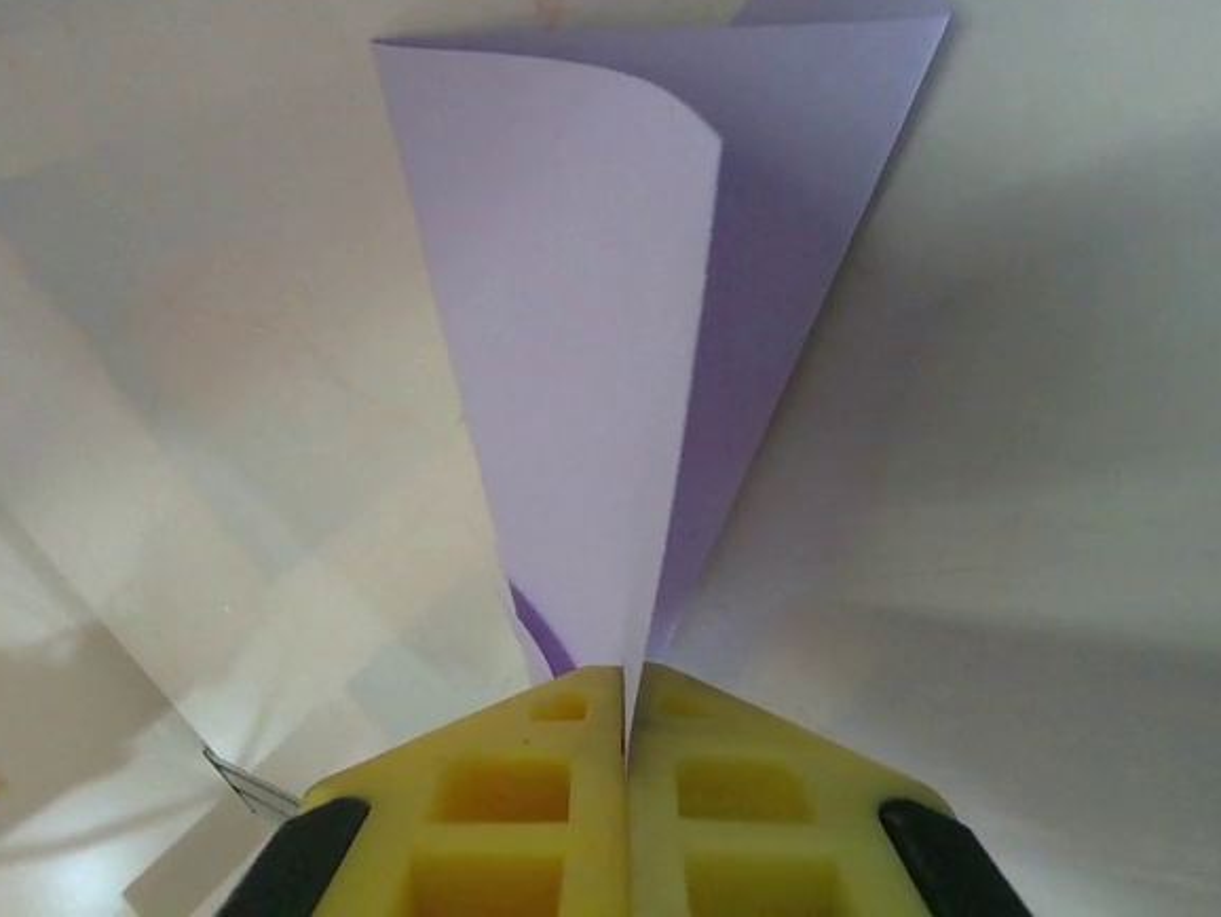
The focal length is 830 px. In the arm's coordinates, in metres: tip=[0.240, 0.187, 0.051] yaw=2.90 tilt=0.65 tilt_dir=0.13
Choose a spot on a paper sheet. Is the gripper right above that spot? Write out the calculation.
Paper sheet: at (575, 326)
Where the gripper would land: (787, 497)
Offset right in the picture ~ -0.034 m
Offset up in the picture ~ 0.018 m
Picture right, in the arm's axes = (cos(yaw), sin(yaw)) = (cos(2.90), sin(2.90)) = (-0.971, 0.239)
Picture up, in the arm's axes = (-sin(yaw), cos(yaw)) = (-0.239, -0.971)
Move = offset right * picture right + offset up * picture up = -0.034 * (-0.971, 0.239) + 0.018 * (-0.239, -0.971) = (0.029, -0.026) m
New position = tip + move = (0.240, 0.187) + (0.029, -0.026) = (0.269, 0.161) m
Distance to move = sqrt(0.029**2 + (-0.026)**2) = 0.039 m
Lined up (within 0.02 m)? 0.039 >= 0.02, so no
